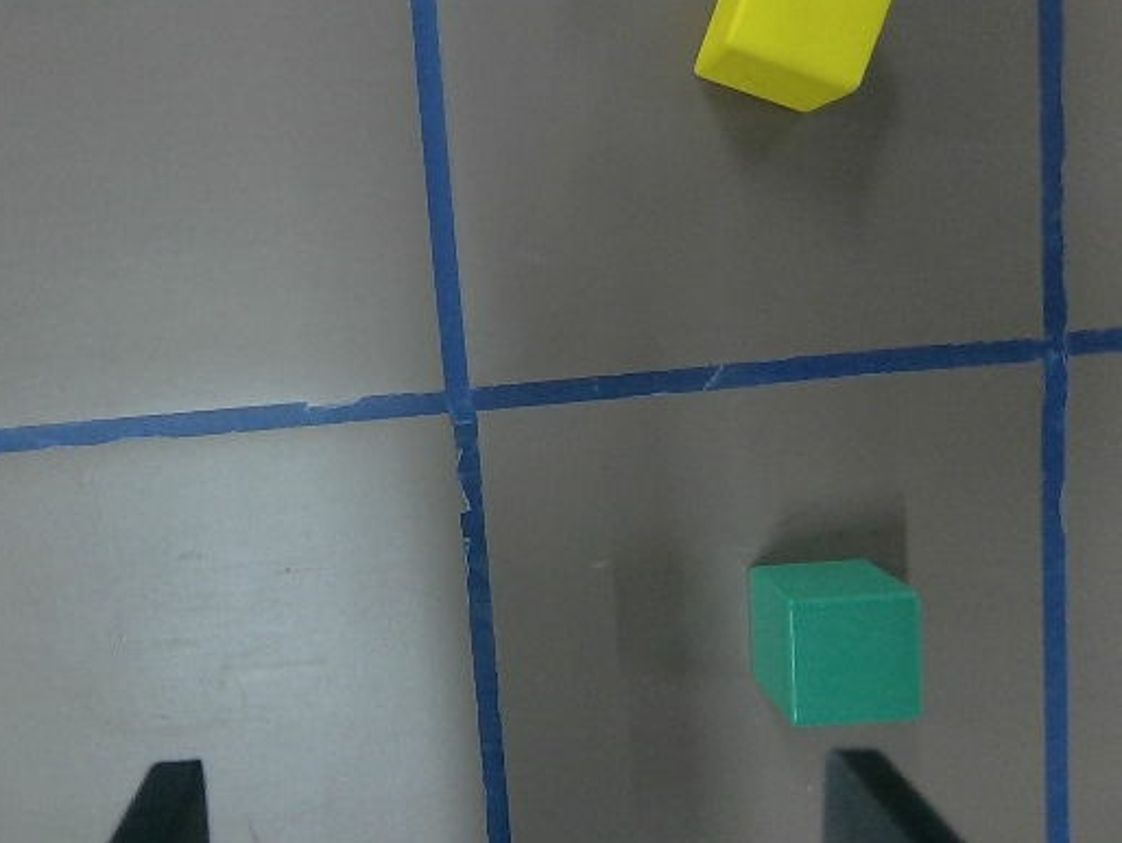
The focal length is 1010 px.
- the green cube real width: 0.06 m
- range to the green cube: 0.37 m
